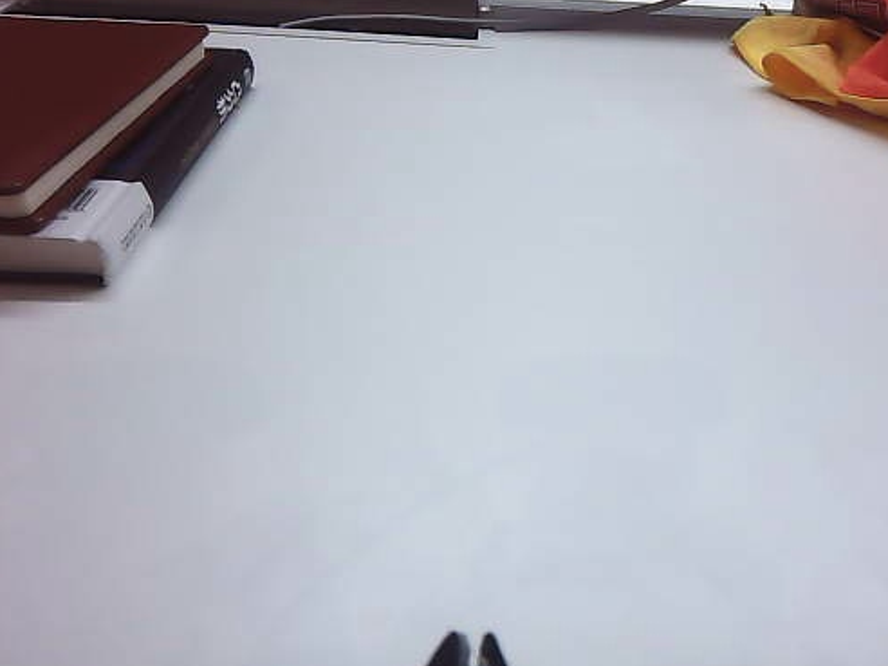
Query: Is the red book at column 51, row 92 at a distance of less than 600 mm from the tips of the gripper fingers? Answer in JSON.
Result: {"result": true}
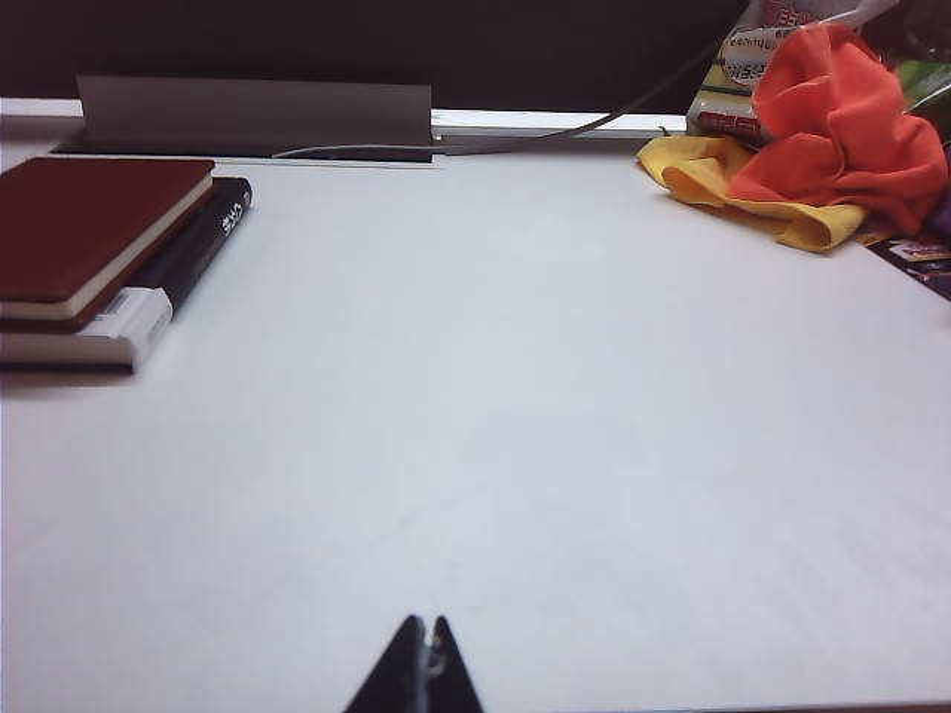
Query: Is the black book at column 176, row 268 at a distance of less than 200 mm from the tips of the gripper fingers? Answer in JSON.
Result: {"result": false}
